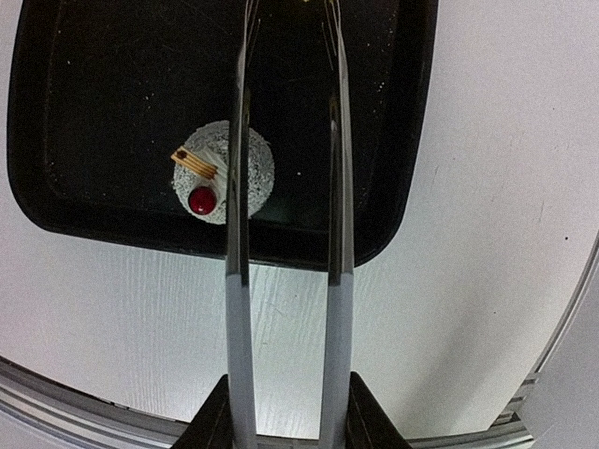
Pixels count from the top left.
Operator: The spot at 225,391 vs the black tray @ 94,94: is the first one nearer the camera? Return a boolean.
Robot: True
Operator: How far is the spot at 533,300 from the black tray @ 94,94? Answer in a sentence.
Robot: Going straight from the spot at 533,300 to the black tray @ 94,94 covers 36.1 centimetres.
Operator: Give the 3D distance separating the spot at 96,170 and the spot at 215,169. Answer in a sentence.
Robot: Measured in 3D, the distance from the spot at 96,170 to the spot at 215,169 is 9.0 centimetres.
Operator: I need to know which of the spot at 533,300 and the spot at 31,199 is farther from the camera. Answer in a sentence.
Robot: Depth comparison of the spot at 533,300 and the spot at 31,199: the farther is the spot at 533,300.
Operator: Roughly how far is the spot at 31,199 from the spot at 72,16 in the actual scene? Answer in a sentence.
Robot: The distance from the spot at 31,199 to the spot at 72,16 is 12.1 centimetres.
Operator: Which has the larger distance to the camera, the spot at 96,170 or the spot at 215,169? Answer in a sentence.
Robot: Of the spot at 96,170 and the spot at 215,169, the camera is farther from the spot at 96,170.
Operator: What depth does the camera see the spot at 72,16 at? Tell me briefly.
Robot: The spot at 72,16 sits 14.0 centimetres from the camera.
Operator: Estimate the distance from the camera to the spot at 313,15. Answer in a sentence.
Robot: Seen from the camera, the spot at 313,15 lies at a depth of 15.1 centimetres.
